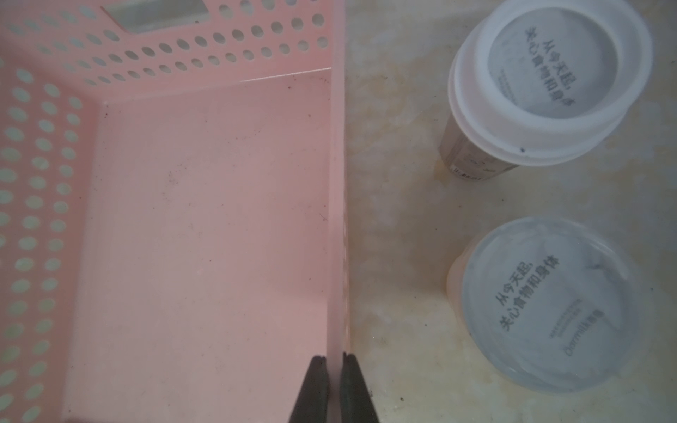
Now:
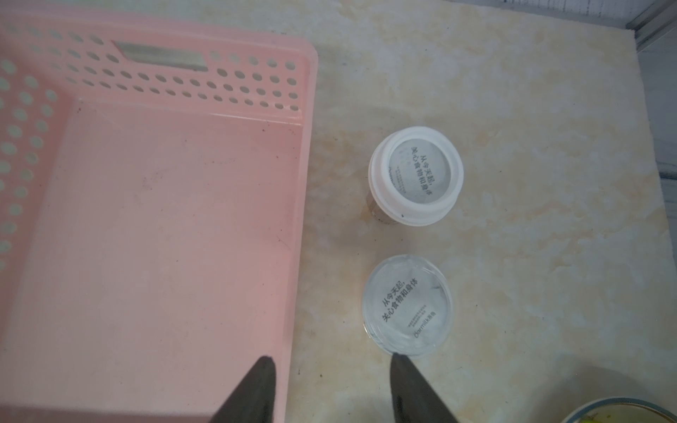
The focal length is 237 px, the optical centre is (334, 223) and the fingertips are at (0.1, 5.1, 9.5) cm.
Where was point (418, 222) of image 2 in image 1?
[555, 156]
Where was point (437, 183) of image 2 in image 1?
[584, 82]
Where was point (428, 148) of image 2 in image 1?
[559, 22]
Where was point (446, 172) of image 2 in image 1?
[605, 55]
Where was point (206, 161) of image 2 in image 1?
[229, 140]
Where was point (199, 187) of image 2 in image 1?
[225, 171]
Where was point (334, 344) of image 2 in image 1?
[415, 355]
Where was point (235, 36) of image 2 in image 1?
out of view
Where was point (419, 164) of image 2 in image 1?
[541, 58]
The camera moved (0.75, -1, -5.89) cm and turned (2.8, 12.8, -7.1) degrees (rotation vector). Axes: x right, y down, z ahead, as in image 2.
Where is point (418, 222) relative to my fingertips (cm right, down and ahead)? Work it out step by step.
Same point in image 1: (555, 156)
Lens distortion: small
Corrected for the turn = (555, 156) rotated by (-2.8, -12.8, 7.1) degrees = (475, 198)
Disparity in x = 475 - 418 = 57 px
Pixels from centre = 475 - 334 = 141 px
Depth = (focal length * move right - pixels from centre * move ahead) / disparity = (237 * 0.75 - 141 * (-5.89)) / 57 = (177.75 - (-830.49)) / 57 = 1008.24 / 57 = 17.7 cm
Right of the camera = (x - centre x) * depth / focal length = (418 - 334) * 17.7 / 237 = 6.3 cm
Down from the camera = (y - centre y) * depth / focal length = (222 - 223) * 17.7 / 237 = -0.1 cm
Offset = (right, down, depth) - fingertips = (6.3, -0.1, 17.7) - (0.1, 5.1, 9.5) = (6.2, -5.2, 8.2) cm
Would the fingertips close on that exact spot? no
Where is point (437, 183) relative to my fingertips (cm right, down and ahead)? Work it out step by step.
Same point in image 1: (584, 82)
Lens distortion: small
Corrected for the turn = (584, 82) rotated by (-2.8, -12.8, 7.1) degrees = (499, 143)
Disparity in x = 499 - 437 = 62 px
Pixels from centre = 499 - 334 = 165 px
Depth = (focal length * move right - pixels from centre * move ahead) / disparity = (237 * 0.75 - 165 * (-5.89)) / 62 = (177.75 - (-971.85)) / 62 = 1149.6 / 62 = 18.5 cm
Right of the camera ≈ 8.1 cm
Down from the camera ≈ -2.9 cm
Offset = (right, down, depth) - fingertips = (8.1, -2.9, 18.5) - (0.1, 5.1, 9.5) = (8.0, -8.0, 9.0) cm
Would the fingertips close on that exact spot? no
